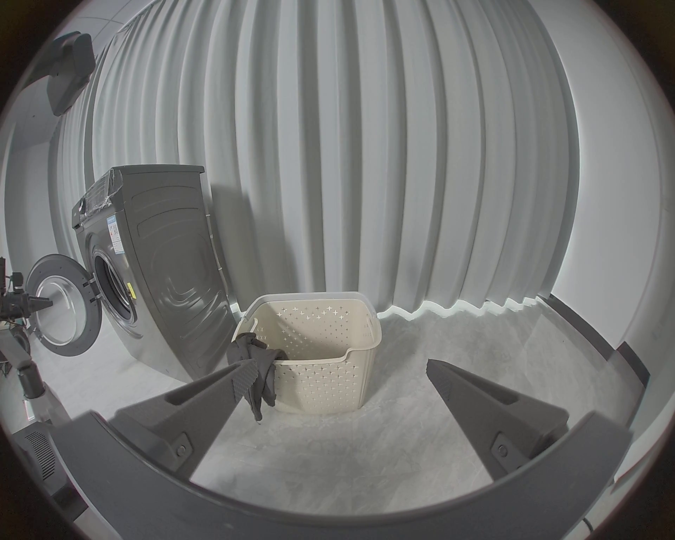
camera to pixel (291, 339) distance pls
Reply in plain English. Approximately 0.684 m.
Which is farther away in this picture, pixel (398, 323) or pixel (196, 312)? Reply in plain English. Pixel (398, 323) is the more distant one.
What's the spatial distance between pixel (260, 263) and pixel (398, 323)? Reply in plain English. Around 0.815 m, point to point.
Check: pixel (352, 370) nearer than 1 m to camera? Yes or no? Yes.
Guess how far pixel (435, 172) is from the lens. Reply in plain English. About 0.690 m from the camera.
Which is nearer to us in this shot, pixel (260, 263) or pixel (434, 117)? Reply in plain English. pixel (434, 117)
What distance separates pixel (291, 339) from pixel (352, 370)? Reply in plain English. Somewhere around 0.344 m.
